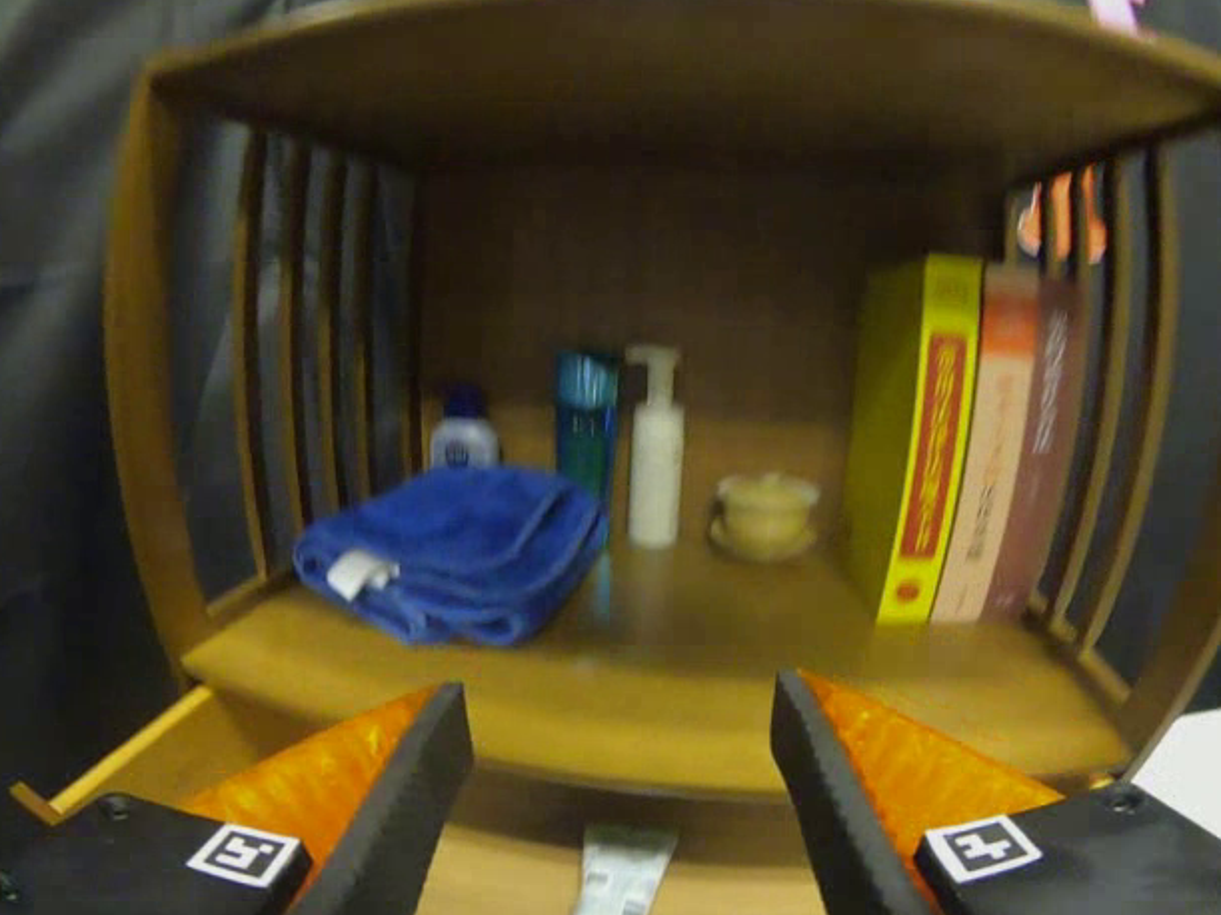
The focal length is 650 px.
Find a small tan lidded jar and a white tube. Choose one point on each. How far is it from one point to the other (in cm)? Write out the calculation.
Small tan lidded jar: at (766, 514), depth: about 53.1 cm
White tube: at (612, 906), depth: about 26.9 cm
Difference across the image: about 25.4 cm
Depth difference = 53.1 - 26.9 = 26.2 cm
Distance = sqrt(difference across the image^2 + depth difference^2) = sqrt(25.4^2 + 26.2^2) = 36.5 cm
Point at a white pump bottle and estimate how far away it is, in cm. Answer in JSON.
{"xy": [654, 450], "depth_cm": 56.7}
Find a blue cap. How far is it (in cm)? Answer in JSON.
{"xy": [464, 406], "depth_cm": 60.3}
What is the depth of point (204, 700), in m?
0.31
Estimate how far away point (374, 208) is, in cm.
53.0
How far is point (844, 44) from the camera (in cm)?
27.1
